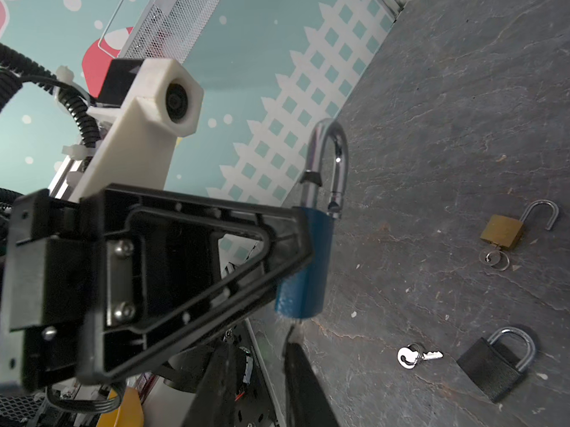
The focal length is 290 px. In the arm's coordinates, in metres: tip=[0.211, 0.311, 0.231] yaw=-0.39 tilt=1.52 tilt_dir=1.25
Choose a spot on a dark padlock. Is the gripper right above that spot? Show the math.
Dark padlock: at (490, 371)
Where the gripper would land: below the image
Offset right in the image ≈ 0.013 m
Offset up in the image ≈ 0.063 m
Image right, in the arm's axes = (cos(yaw), sin(yaw)) = (cos(-0.39), sin(-0.39)) = (0.925, -0.380)
Image up, in the arm's axes = (-sin(yaw), cos(yaw)) = (0.380, 0.925)
Move = offset right * image right + offset up * image up = 0.013 * (0.925, -0.380) + 0.063 * (0.380, 0.925) = (0.036, 0.053) m
New position = tip + move = (0.211, 0.311) + (0.036, 0.053) = (0.247, 0.364) m
Length of the move = sqrt(0.036^2 + 0.053^2) = 0.064 m
Lined up (within 0.02 m)? 0.064 >= 0.02, so no
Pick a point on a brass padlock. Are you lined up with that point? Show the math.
Brass padlock: at (501, 233)
Where the gripper would land: below the image
Offset right in the image ≈ 0.084 m
Offset up in the image ≈ 0.144 m
Image right, in the arm's axes = (cos(yaw), sin(yaw)) = (cos(-0.39), sin(-0.39)) = (0.925, -0.380)
Image up, in the arm's axes = (-sin(yaw), cos(yaw)) = (0.380, 0.925)
Move = offset right * image right + offset up * image up = 0.084 * (0.925, -0.380) + 0.144 * (0.380, 0.925) = (0.132, 0.101) m
New position = tip + move = (0.211, 0.311) + (0.132, 0.101) = (0.343, 0.412) m
Length of the move = sqrt(0.132^2 + 0.101^2) = 0.166 m
Lined up (within 0.02 m)? 0.166 >= 0.02, so no
